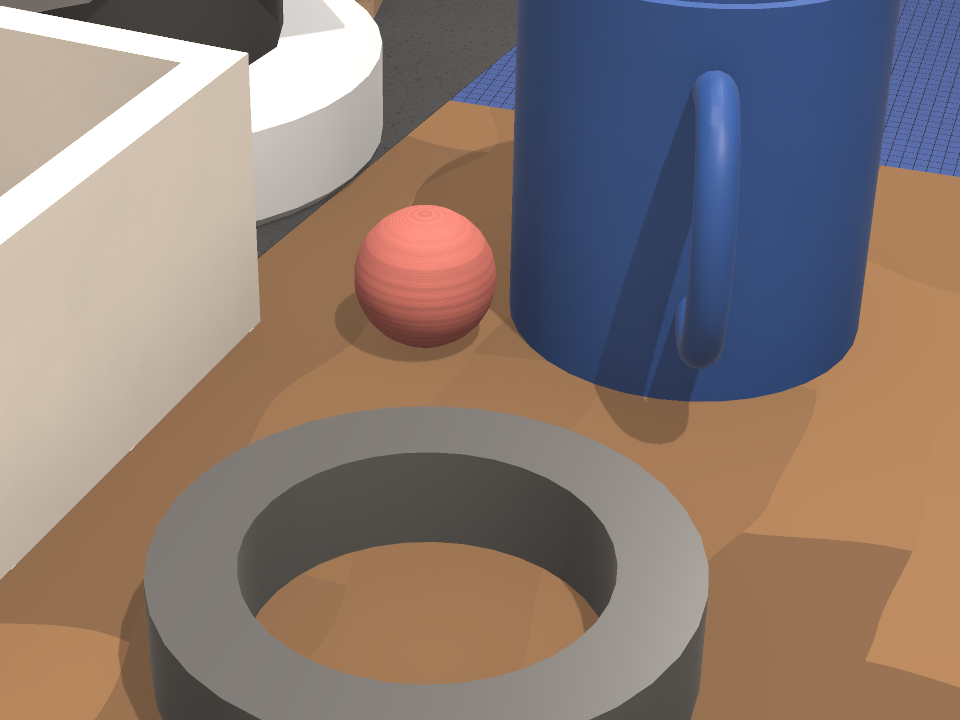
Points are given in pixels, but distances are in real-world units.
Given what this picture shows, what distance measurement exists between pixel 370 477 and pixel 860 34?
5.93 inches

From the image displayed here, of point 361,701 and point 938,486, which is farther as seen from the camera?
point 938,486

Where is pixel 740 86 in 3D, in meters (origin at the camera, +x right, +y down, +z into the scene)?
(0.058, -0.061, 0.470)

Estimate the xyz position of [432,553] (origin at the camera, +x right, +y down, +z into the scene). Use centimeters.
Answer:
(-1.0, 4.3, 46.0)

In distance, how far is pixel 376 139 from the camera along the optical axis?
62.0cm

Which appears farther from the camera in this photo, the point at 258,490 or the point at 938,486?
the point at 938,486

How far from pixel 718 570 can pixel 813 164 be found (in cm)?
10.0

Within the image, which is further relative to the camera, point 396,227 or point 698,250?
point 396,227

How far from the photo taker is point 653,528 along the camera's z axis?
429 mm

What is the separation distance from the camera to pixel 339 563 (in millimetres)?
456

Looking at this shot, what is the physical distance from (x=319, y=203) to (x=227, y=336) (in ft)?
0.276

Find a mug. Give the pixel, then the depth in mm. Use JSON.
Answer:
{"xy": [635, 188], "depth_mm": 487}

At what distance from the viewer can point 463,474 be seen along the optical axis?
0.453 meters

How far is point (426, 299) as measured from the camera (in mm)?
512

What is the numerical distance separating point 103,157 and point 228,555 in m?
0.096

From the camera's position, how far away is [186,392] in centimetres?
51.2

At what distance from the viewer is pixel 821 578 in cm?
45.5

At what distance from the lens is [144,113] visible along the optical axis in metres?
0.474
